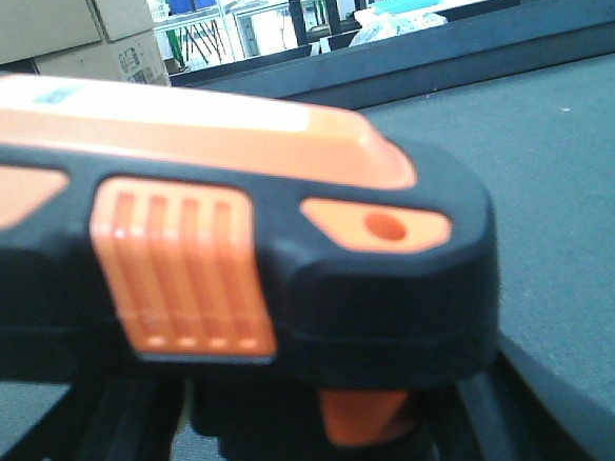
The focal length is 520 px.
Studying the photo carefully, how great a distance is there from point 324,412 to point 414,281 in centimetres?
4.0

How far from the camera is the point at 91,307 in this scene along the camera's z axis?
0.063 meters

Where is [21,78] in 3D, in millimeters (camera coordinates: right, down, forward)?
(-47, -25, 86)

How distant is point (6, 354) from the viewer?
65mm

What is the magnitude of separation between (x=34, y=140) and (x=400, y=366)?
56mm

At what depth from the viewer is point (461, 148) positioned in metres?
0.507

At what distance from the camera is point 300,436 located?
9.3cm

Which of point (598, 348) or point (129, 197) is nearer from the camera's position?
point (129, 197)

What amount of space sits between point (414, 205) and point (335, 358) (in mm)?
22

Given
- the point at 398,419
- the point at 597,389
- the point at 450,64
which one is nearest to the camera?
the point at 398,419

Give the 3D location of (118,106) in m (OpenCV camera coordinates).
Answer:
(-0.028, -0.018, 0.077)

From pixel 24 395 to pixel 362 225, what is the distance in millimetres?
328

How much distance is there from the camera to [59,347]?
65mm

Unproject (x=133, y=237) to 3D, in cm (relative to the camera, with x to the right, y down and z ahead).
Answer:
(-2.0, 0.1, 6.1)

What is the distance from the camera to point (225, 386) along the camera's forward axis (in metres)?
0.095

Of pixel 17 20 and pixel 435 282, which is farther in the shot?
pixel 17 20

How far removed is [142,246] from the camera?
6.1 cm

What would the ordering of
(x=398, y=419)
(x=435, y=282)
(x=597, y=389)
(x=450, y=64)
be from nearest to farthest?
(x=435, y=282)
(x=398, y=419)
(x=597, y=389)
(x=450, y=64)

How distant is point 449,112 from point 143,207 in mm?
599

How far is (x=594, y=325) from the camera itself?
268 millimetres

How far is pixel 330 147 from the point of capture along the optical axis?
0.245 ft
